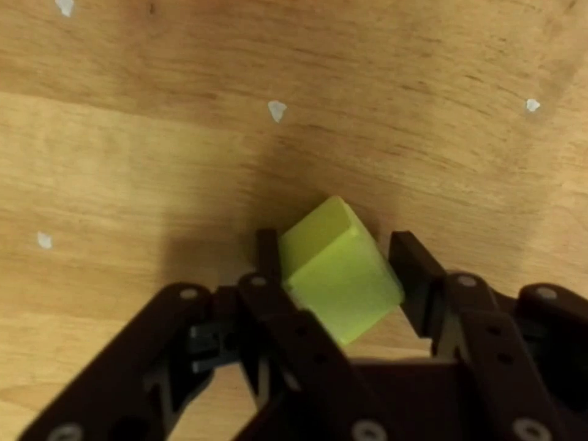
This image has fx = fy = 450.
**Question:** depth check: the spot at pixel [566, 316] beyond the spot at pixel [109, 261]? (yes/no)
**Answer:** no

**Question:** Looking at this photo, what's the depth of the spot at pixel [190, 217] (centimeters)? Digits only.
**Answer:** 15.9

**Question:** Identify whichever of the spot at pixel [575, 198] and the yellow block seen at [344, 282] lies farther from the camera.
**Answer:** spot at pixel [575, 198]

**Question:** For this photo, is the spot at pixel [397, 396] or the spot at pixel [43, 392] closer to the camera?
**Answer:** spot at pixel [397, 396]

**Question:** Tell me if the spot at pixel [478, 371] is beyond 4 cm from the camera. (yes/no)
**Answer:** yes

**Question:** how far away is the yellow block seen at [344, 282] from the spot at pixel [397, 396]
Give it in centimeters. Digits only.
**Answer:** 5.9

**Question:** how far away is the spot at pixel [43, 392] from the spot at pixel [478, 371]
Give it in centimeters. Digits only.
**Answer:** 15.9

